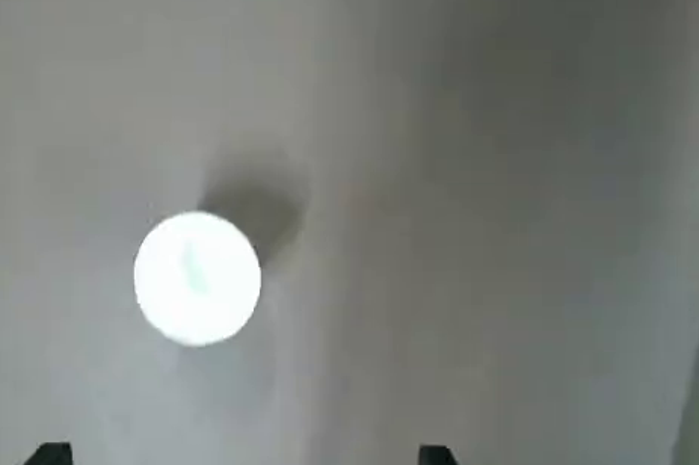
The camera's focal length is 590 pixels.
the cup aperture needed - 75 mm.
